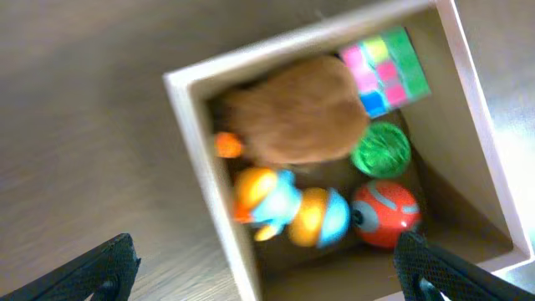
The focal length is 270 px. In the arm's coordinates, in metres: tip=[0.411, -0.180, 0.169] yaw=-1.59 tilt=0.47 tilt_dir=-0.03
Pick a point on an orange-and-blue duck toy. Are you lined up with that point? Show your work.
Orange-and-blue duck toy: pixel (273, 206)
Where the gripper would land: (266, 195)
Gap right in the picture ≈ 0.006 m
Gap up in the picture ≈ -0.009 m
Picture right, in the arm's axes = (cos(yaw), sin(yaw)) = (cos(-1.59), sin(-1.59)) = (-0.019, -1.000)
Picture up, in the arm's axes = (-sin(yaw), cos(yaw)) = (1.000, -0.019)
Move = gap right × picture right + gap up × picture up = 0.006 × (-0.019, -1.000) + (-0.009) × (1.000, -0.019) = (-0.009, -0.006) m
Target = tip + move = (0.411, -0.180) + (-0.009, -0.006) = (0.402, -0.186) m
Distance to move = √((-0.009)² + (-0.006)²) = 0.011 m
Lined up (within 0.02 m)? 0.011 < 0.02, so yes
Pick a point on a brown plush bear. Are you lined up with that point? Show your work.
Brown plush bear: pixel (298, 118)
Where the gripper would land: (266, 195)
Gap right in the picture ≈ 0.022 m
Gap up in the picture ≈ 0.058 m
Picture right, in the arm's axes = (cos(yaw), sin(yaw)) = (cos(-1.59), sin(-1.59)) = (-0.019, -1.000)
Picture up, in the arm's axes = (-sin(yaw), cos(yaw)) = (1.000, -0.019)
Move = gap right × picture right + gap up × picture up = 0.022 × (-0.019, -1.000) + 0.058 × (1.000, -0.019) = (0.058, -0.023) m
Target = tip + move = (0.411, -0.180) + (0.058, -0.023) = (0.469, -0.203) m
Distance to move = √(0.058² + (-0.023)²) = 0.062 m
Lined up (within 0.02 m)? 0.062 ≥ 0.02, so no
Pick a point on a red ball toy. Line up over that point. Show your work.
Red ball toy: pixel (385, 209)
Where the gripper would land: (266, 195)
Gap right in the picture ≈ 0.103 m
Gap up in the picture ≈ -0.014 m
Picture right, in the arm's axes = (cos(yaw), sin(yaw)) = (cos(-1.59), sin(-1.59)) = (-0.019, -1.000)
Picture up, in the arm's axes = (-sin(yaw), cos(yaw)) = (1.000, -0.019)
Move = gap right × picture right + gap up × picture up = 0.103 × (-0.019, -1.000) + (-0.014) × (1.000, -0.019) = (-0.016, -0.103) m
Target = tip + move = (0.411, -0.180) + (-0.016, -0.103) = (0.395, -0.283) m
Distance to move = √((-0.016)² + (-0.103)²) = 0.104 m
Lined up before moving (within 0.02 m)? 0.104 ≥ 0.02, so no
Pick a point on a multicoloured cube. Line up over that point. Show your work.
Multicoloured cube: pixel (379, 58)
Where the gripper would land: (266, 195)
Gap right in the picture ≈ 0.090 m
Gap up in the picture ≈ 0.110 m
Picture right, in the arm's axes = (cos(yaw), sin(yaw)) = (cos(-1.59), sin(-1.59)) = (-0.019, -1.000)
Picture up, in the arm's axes = (-sin(yaw), cos(yaw)) = (1.000, -0.019)
Move = gap right × picture right + gap up × picture up = 0.090 × (-0.019, -1.000) + 0.110 × (1.000, -0.019) = (0.108, -0.092) m
Target = tip + move = (0.411, -0.180) + (0.108, -0.092) = (0.519, -0.272) m
Distance to move = √(0.108² + (-0.092)²) = 0.142 m
Lined up before moving (within 0.02 m)? 0.142 ≥ 0.02, so no
